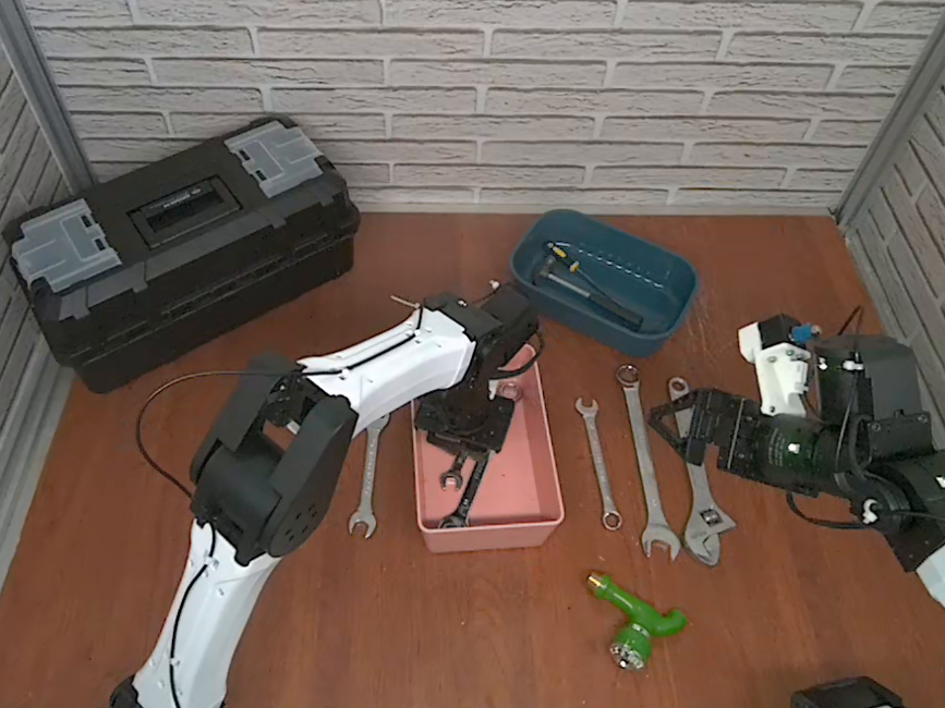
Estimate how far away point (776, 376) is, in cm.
69.6
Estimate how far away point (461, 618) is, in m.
0.85
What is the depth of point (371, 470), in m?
0.95
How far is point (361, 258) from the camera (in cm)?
116.8
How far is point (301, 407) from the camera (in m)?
0.59
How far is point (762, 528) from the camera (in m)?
0.91
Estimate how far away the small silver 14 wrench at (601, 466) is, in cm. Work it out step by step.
True size ~ 15.9 cm
Edges: (587, 402), (615, 529)
Size in pixels = sqrt((615 - 587)**2 + (529 - 402)**2) = 130 px
Focal length ~ 790 px
Depth = focal length * true size / size in pixels = 790 * 15.9 / 130 = 96.6 cm
